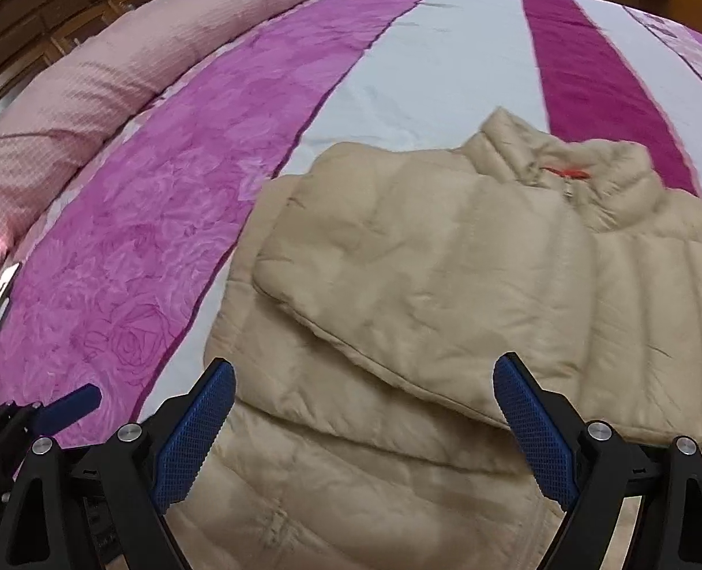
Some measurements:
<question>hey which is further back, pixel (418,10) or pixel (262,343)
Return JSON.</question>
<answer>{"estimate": "pixel (418,10)"}</answer>
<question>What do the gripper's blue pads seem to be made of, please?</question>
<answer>Textured rubber or plastic</answer>
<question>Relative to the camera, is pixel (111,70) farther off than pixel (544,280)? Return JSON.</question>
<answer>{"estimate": true}</answer>
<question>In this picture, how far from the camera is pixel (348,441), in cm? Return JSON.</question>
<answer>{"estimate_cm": 17.8}</answer>
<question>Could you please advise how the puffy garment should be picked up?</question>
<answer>Grip it gently by a thick fold of fabric and lift slowly so the thin material doesn't snag or tear.</answer>
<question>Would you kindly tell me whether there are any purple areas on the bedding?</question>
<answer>Yes, there are.</answer>
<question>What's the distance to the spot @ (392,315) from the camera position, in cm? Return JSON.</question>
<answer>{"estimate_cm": 15.9}</answer>
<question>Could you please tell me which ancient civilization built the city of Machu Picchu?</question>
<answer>The Inca</answer>
